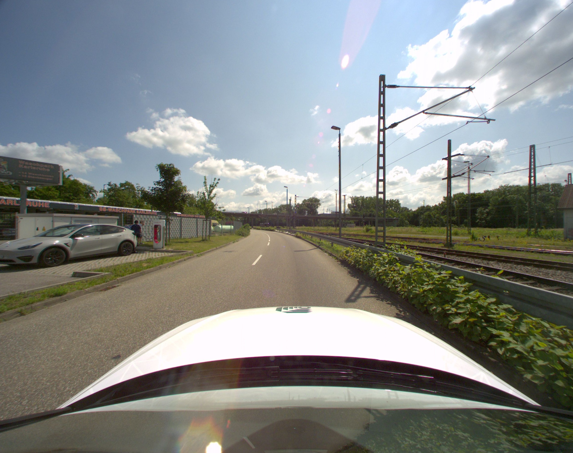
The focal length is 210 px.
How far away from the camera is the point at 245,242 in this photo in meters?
21.1

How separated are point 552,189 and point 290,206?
4585 centimetres

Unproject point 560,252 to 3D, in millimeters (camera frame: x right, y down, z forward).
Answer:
(16767, 1635, 13289)

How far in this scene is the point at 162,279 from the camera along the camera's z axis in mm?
6432

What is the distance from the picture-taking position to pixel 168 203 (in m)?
14.5

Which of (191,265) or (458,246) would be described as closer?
(191,265)

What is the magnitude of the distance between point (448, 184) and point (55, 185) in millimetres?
27939

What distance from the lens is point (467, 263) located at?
30.6 ft

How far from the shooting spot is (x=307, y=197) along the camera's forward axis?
4105cm

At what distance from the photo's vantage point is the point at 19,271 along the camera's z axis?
727 centimetres

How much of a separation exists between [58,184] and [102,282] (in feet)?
42.1

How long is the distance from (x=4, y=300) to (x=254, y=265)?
19.3ft

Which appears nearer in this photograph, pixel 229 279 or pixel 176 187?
pixel 229 279

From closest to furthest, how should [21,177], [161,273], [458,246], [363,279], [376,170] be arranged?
[363,279]
[161,273]
[376,170]
[21,177]
[458,246]

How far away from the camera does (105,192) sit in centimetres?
6378

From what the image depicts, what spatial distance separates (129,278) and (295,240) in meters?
16.0

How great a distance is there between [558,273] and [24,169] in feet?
85.0

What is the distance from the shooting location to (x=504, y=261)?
401 inches

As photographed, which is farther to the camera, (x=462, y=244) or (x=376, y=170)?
(x=462, y=244)

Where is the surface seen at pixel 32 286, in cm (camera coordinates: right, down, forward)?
(-663, 155, 551)

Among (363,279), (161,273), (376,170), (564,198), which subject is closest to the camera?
(363,279)

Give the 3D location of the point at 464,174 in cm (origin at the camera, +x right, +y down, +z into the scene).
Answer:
(1356, -394, 1675)

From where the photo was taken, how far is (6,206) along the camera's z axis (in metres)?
22.5
